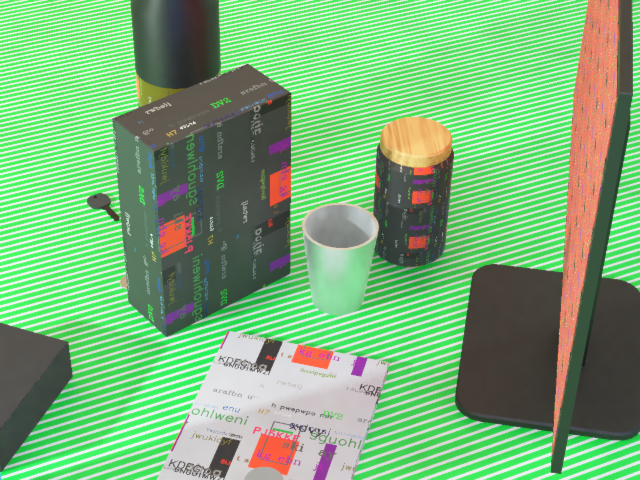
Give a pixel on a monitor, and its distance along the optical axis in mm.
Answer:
(530, 297), 1360 mm

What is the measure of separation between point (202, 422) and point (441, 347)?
248 millimetres

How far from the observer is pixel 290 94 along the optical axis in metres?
1.261

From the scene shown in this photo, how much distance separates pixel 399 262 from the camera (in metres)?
1.399

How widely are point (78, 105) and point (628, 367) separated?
0.731 meters

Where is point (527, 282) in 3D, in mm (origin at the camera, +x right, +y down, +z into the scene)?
(208, 43, 1378)

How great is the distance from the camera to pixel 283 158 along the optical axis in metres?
1.299

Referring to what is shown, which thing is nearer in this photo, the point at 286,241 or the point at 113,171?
the point at 286,241

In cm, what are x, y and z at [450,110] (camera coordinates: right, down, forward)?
(15.6, -15.5, 164.2)

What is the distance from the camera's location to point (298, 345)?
1.298 m

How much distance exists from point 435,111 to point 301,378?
19.48 inches

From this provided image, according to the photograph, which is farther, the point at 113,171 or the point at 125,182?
the point at 113,171

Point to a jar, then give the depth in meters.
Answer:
(412, 191), 1.341 meters

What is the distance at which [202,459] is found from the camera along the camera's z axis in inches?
46.57

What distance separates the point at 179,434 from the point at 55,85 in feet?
2.030

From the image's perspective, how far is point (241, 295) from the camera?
136.1cm

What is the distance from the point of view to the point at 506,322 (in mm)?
1330

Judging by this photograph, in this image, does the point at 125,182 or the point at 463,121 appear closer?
the point at 125,182

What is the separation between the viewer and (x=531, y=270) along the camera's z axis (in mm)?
1393
